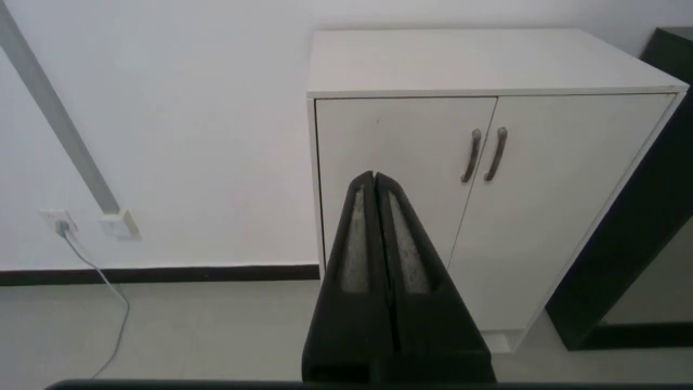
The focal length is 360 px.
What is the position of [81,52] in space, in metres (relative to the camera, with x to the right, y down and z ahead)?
(-0.486, -0.271, 0.655)

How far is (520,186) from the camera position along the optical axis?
551mm

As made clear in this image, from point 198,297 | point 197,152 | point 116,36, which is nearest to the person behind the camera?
point 116,36

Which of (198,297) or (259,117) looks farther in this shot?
(198,297)

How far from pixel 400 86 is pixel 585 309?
2.529ft

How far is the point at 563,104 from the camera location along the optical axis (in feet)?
1.51

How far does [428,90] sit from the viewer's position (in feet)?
1.43

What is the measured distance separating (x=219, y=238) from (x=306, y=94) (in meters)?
0.68

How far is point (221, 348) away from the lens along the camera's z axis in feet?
3.12

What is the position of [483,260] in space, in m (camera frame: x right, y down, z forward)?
(0.263, 0.116, 0.670)

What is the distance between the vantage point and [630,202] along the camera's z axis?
0.71 m

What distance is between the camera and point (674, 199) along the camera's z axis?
0.62 m

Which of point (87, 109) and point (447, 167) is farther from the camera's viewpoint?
point (87, 109)

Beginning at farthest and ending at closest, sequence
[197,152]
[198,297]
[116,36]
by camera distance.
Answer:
[198,297], [197,152], [116,36]

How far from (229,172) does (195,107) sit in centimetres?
17.0

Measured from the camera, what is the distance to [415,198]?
552mm

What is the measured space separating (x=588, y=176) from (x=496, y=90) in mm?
233

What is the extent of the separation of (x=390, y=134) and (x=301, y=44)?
1.007ft

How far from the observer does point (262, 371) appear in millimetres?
908

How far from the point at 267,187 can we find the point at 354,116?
1.558 feet

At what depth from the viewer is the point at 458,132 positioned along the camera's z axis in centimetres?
48.0

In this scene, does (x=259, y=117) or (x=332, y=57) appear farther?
(x=259, y=117)

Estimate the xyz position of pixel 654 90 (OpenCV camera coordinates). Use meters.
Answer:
(0.400, -0.140, 0.453)
